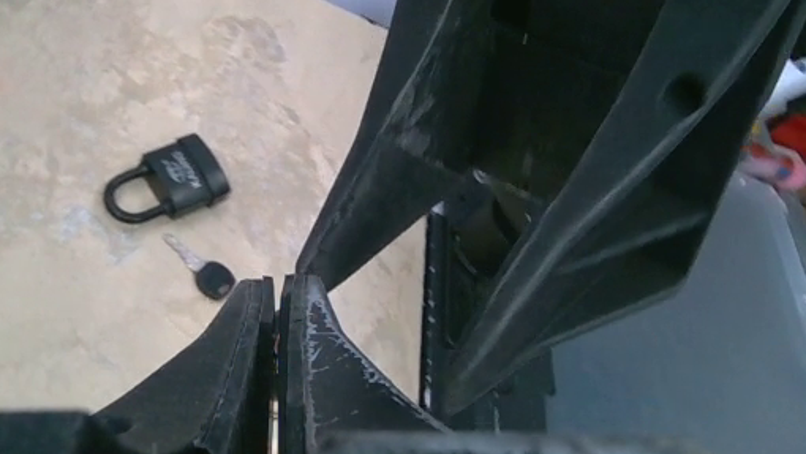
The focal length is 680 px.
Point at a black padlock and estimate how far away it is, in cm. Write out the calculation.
Location: (182, 171)
Endpoints: (148, 152), (176, 217)
Size in pixels = √((176 − 148)² + (217 − 152)²) = 71 px
True size ≈ 5.3 cm
Distance from the camera = focal length × true size / size in pixels = 680 × 5.3 / 71 = 50.8 cm
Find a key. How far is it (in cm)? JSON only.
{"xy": [214, 277], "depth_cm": 49.1}
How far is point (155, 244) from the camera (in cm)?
49.1
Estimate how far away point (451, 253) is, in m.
0.60
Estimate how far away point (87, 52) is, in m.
0.55
